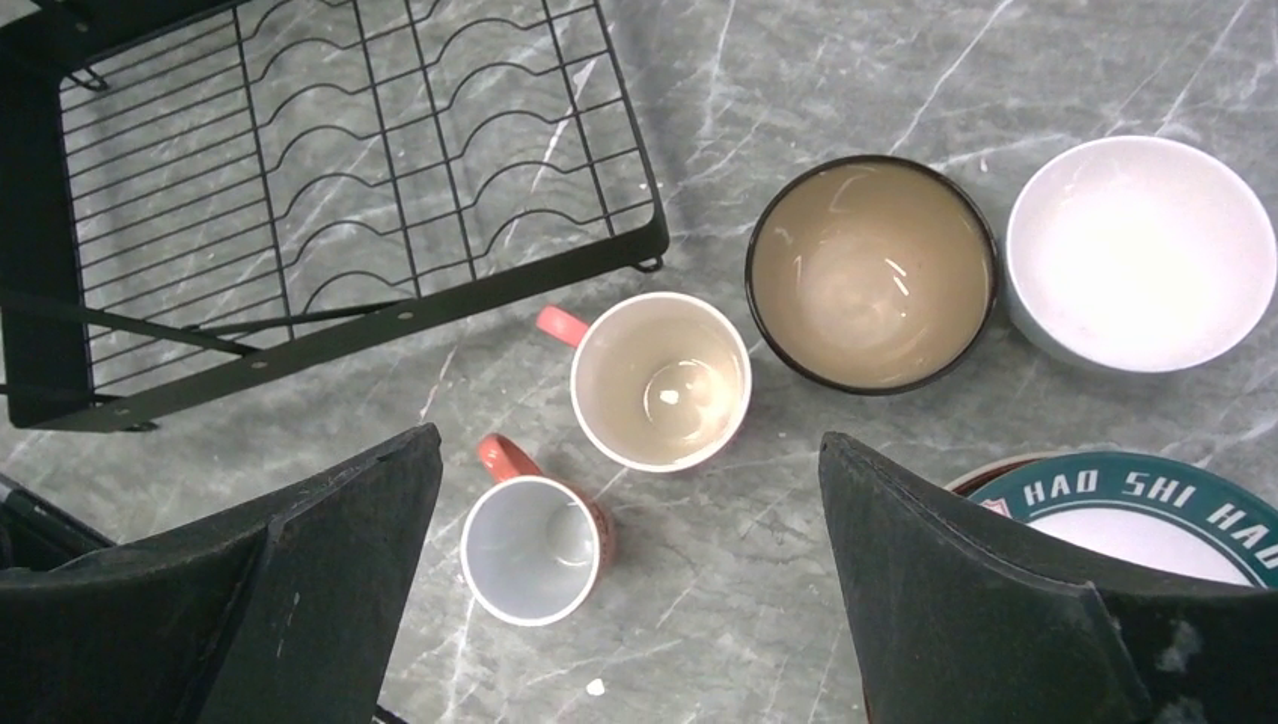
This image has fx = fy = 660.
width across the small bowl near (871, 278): 0.123 meters.
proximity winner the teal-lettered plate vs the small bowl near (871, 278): The teal-lettered plate.
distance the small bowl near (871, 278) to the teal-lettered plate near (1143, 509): 0.174 meters.
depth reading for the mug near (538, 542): 0.384 meters.
